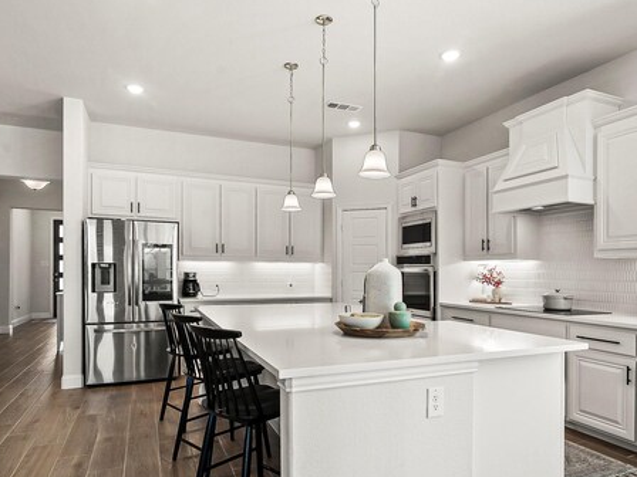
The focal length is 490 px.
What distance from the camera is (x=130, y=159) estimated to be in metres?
5.96

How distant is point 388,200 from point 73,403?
3786mm

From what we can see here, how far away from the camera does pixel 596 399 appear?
3247 millimetres

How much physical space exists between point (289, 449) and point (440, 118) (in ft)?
14.6

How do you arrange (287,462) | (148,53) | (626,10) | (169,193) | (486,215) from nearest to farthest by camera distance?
(287,462), (626,10), (148,53), (486,215), (169,193)

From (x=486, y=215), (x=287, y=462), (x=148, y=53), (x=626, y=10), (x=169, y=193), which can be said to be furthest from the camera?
(x=169, y=193)

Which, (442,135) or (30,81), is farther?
(442,135)

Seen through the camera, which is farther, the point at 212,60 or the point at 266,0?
the point at 212,60

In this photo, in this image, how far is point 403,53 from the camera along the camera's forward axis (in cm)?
378

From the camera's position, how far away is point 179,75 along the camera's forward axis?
14.2 ft

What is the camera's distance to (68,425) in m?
3.81

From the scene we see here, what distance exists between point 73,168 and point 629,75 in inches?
199

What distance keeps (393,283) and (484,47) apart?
7.01 feet

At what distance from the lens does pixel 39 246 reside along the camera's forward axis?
35.8 feet

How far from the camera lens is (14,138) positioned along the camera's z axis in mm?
5854

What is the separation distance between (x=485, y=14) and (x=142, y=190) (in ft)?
13.4

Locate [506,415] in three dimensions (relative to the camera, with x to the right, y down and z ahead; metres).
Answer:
(0.84, 0.79, 2.16)

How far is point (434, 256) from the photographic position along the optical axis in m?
5.04

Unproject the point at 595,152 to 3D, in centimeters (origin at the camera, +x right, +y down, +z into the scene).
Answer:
(207, -64, 356)

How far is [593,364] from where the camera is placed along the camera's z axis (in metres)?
3.26

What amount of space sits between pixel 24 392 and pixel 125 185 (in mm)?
2283

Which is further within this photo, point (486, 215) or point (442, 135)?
point (442, 135)

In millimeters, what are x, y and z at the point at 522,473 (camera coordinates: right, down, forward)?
(922, 1058, 2197)
